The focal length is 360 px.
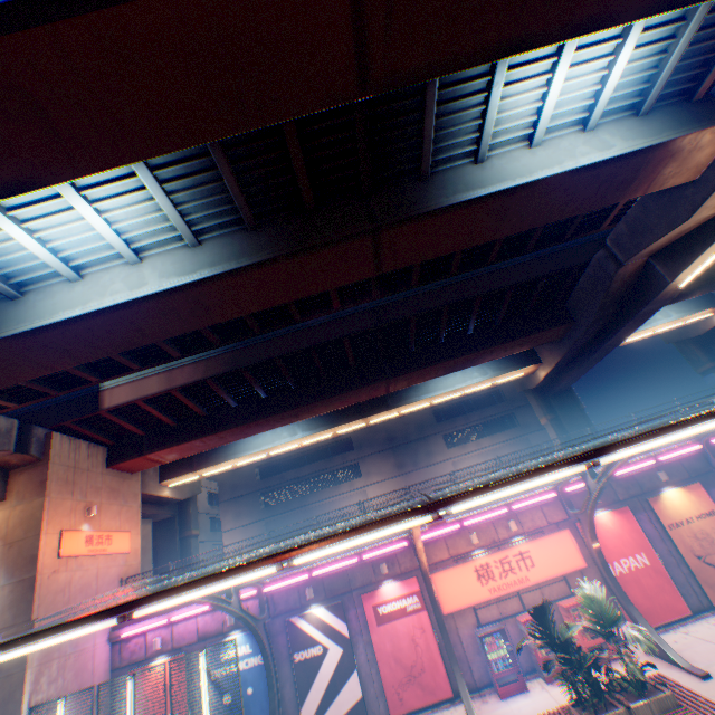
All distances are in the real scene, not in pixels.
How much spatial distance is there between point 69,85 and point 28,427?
1647cm

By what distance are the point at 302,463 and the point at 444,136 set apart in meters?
36.8

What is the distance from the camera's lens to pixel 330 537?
501 cm

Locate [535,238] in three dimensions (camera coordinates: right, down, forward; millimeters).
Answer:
(7504, -5010, 15055)

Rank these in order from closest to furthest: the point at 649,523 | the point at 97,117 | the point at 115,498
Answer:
the point at 97,117
the point at 649,523
the point at 115,498

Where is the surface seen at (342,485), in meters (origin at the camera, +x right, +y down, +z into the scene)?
(-1.61, 13.70, 38.28)

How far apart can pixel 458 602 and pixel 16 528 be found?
19038 mm

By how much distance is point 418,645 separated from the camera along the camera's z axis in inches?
597

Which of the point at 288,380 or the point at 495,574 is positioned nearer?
the point at 495,574

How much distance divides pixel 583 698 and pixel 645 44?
1727cm

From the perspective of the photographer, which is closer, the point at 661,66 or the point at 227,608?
the point at 661,66

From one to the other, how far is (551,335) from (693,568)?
12291mm

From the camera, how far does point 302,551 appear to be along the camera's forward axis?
4988mm

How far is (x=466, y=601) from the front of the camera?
51.0ft

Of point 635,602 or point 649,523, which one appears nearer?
point 635,602

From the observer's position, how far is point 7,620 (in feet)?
44.3

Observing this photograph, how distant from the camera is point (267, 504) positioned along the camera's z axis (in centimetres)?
3922

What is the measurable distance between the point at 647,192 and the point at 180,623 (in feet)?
84.6

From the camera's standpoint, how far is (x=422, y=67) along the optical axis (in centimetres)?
691

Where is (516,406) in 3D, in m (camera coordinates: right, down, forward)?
(17.87, 5.45, 40.12)

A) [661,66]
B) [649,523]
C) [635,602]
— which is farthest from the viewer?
[649,523]

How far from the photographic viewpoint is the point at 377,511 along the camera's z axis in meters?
8.14

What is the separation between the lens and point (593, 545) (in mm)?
14875
